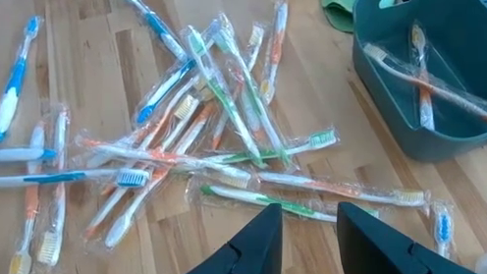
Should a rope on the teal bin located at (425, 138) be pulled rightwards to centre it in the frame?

no

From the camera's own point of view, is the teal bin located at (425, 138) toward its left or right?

right

